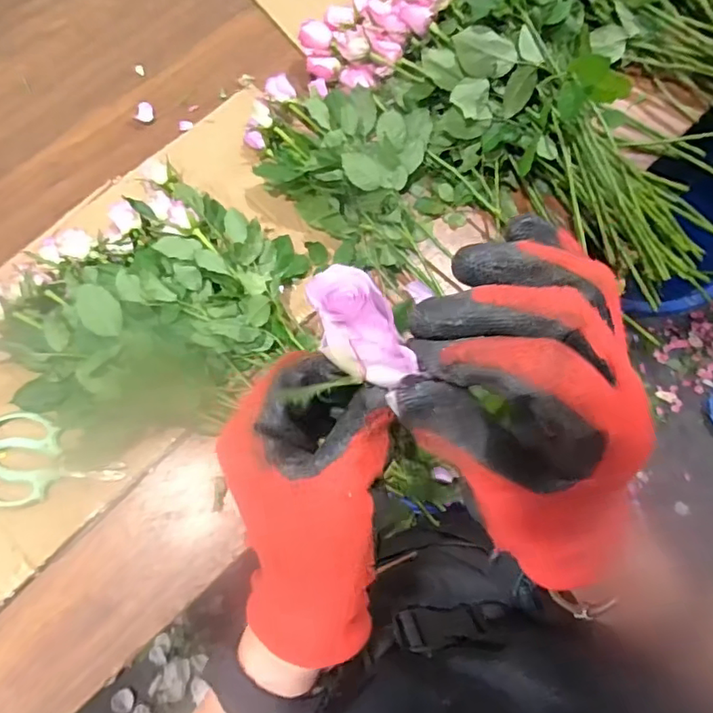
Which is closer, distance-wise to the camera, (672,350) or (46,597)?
(46,597)

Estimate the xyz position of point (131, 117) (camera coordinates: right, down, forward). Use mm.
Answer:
(-314, -334, 753)

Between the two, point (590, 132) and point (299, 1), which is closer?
point (590, 132)

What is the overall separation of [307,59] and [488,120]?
0.274m

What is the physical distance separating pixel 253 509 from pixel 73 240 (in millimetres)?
524

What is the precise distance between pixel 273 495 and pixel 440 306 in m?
0.105

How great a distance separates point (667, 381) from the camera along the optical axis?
1.439 m

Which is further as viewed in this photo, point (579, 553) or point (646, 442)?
point (579, 553)

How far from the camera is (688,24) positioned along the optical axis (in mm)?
780

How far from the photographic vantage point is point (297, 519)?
222 mm

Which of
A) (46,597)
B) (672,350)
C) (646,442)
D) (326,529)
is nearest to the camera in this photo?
(646,442)

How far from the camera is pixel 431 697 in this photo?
0.932 feet

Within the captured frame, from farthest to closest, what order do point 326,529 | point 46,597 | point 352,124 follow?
1. point 352,124
2. point 46,597
3. point 326,529

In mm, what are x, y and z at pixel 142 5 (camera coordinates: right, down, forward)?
(-321, -527, 809)

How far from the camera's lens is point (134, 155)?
74.8 cm

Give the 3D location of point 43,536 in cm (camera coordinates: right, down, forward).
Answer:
(-34.2, 19.7, 58.9)

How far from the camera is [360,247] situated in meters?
0.686

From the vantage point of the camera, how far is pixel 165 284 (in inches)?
24.21

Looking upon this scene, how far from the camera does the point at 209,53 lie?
0.792 metres

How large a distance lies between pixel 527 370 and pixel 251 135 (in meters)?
0.645

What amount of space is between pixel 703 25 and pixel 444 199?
47.5cm

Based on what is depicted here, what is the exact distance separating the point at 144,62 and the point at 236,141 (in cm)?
19.7

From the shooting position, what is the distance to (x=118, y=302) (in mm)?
605
